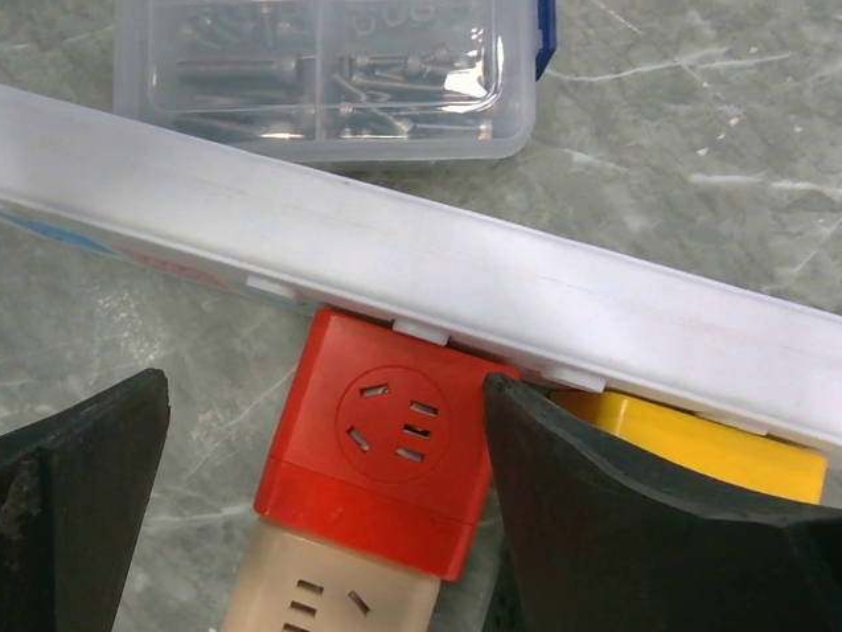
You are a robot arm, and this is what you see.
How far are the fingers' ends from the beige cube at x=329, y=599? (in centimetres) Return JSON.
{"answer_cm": 6.3}

